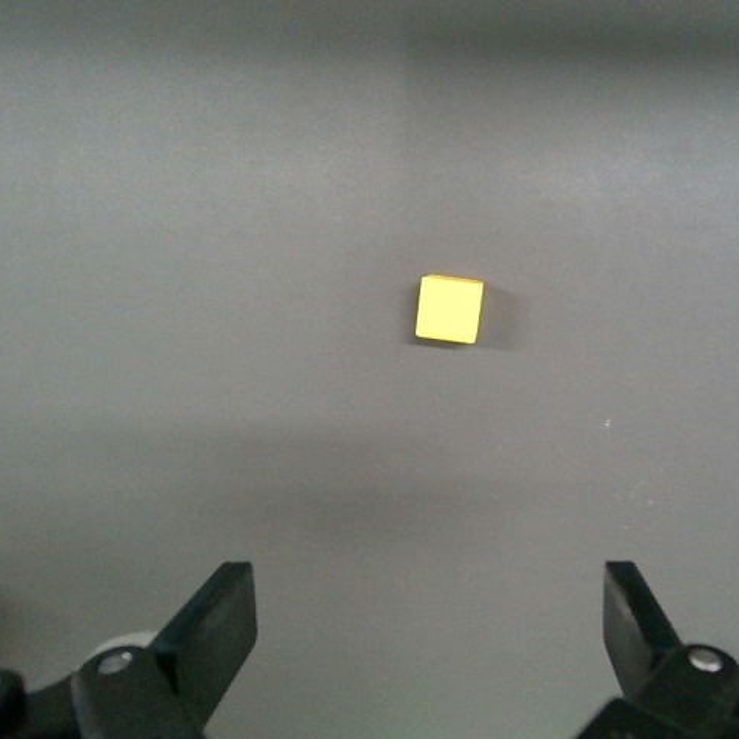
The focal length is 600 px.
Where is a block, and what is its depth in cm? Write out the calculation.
Position in the image: (450, 300)
Edges: (445, 341), (453, 277)
Size in pixels = √((453 − 445)² + (341 − 277)²) = 64 px
Physical size ≈ 5.4 cm
Depth = focal length × physical size ÷ size in pixels = 600 × 5.4 ÷ 64 = 50.6 cm
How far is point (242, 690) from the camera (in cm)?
62.5
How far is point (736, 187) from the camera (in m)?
0.51
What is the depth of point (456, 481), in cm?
57.3
